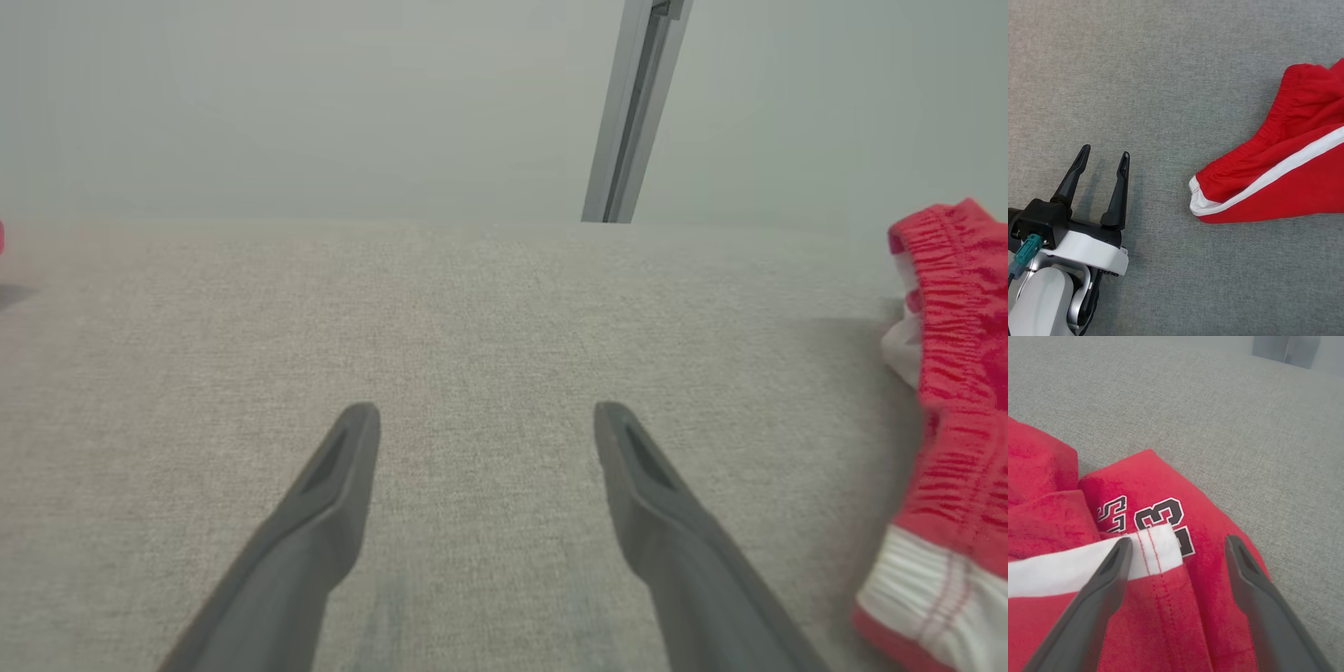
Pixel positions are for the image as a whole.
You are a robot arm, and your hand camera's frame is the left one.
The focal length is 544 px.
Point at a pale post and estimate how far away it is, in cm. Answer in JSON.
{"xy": [640, 91], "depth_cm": 60.1}
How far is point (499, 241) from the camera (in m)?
0.323
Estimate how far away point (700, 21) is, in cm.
56.4
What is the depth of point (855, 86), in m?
0.615
